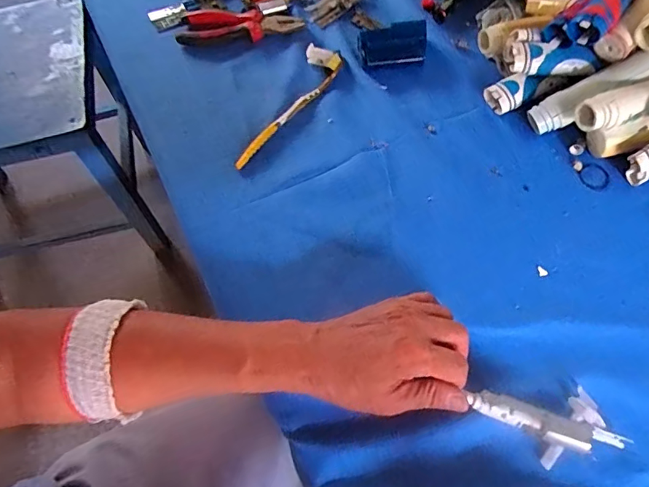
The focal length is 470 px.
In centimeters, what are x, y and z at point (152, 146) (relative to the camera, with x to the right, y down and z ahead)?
(-18.3, -10.5, 51.5)

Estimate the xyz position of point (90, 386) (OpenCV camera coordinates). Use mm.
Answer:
(-162, 99, 354)

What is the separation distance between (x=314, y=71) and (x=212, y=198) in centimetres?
19.4

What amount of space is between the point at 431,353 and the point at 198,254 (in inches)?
9.33

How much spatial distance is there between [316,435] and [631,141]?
1.294ft

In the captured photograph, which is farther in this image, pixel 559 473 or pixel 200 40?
pixel 200 40

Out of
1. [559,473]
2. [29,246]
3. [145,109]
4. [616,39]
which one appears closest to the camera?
[559,473]

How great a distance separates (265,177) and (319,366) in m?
0.214

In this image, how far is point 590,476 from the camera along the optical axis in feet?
1.103

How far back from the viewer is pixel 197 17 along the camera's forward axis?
1.951 ft

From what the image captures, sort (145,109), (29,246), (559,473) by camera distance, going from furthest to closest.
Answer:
(29,246), (145,109), (559,473)

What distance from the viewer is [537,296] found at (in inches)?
15.82

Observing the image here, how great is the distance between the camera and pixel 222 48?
0.571m

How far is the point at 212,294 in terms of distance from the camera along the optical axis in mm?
439

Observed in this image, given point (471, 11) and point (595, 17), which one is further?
point (471, 11)

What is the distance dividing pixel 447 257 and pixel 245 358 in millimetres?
198

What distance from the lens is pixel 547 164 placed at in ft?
1.506

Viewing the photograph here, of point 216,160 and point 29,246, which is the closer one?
point 216,160

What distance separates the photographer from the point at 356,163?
18.92 inches

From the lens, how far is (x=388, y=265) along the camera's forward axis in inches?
16.93

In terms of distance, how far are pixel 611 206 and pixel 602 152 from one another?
2.19 inches

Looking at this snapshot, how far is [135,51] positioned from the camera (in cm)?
60.7

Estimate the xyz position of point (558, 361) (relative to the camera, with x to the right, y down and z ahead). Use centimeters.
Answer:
(18.9, 9.5, 37.3)
